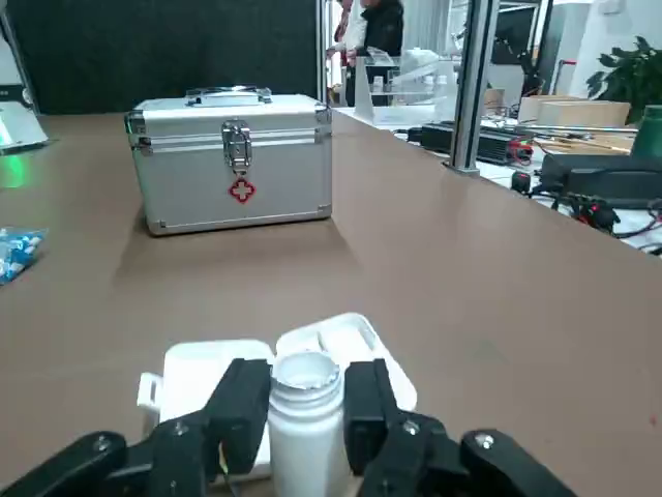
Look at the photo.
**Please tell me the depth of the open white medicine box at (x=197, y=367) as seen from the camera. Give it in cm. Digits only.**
28.2

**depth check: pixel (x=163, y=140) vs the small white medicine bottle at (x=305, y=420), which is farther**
pixel (x=163, y=140)

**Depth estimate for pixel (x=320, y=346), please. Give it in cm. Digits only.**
31.3

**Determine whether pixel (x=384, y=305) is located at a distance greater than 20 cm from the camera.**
Yes.

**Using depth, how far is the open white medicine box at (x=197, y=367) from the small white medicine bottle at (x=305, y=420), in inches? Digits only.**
7.1

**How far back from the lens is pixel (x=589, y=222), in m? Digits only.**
0.579

